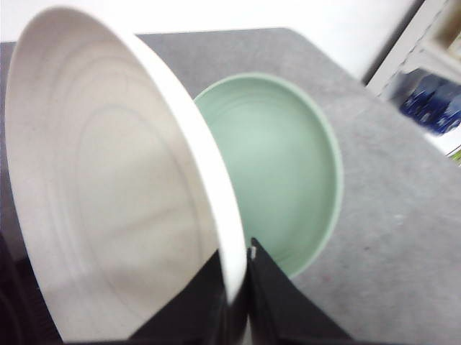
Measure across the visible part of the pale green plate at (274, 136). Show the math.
Physical span ≈ 17.5 cm
Edge pixels: (248, 74), (314, 256)
Apparent span = √((314 - 248)² + (256 - 74)²) = 194 px
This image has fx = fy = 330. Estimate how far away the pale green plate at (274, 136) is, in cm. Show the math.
Distance from the camera = focal length · physical span / apparent span = 330 · 17.5 / 194 = 29.8 cm
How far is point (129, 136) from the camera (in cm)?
15.8
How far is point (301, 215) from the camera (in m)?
0.301
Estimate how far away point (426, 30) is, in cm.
126.5
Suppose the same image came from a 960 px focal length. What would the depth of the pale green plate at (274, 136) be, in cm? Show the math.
Distance from the camera = focal length · physical span / apparent span = 960 · 17.5 / 194 = 86.6 cm
